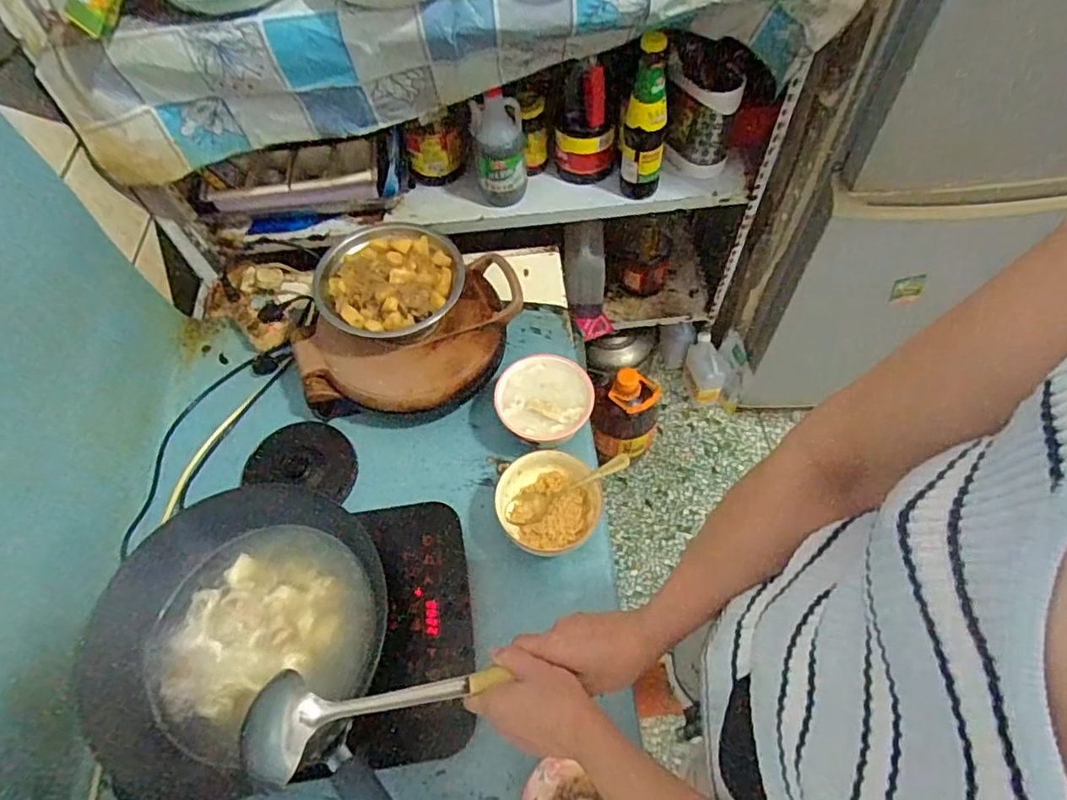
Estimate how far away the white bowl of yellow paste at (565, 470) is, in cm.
80.7
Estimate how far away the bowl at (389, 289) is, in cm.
86.6
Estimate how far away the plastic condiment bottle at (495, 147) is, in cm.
100.9
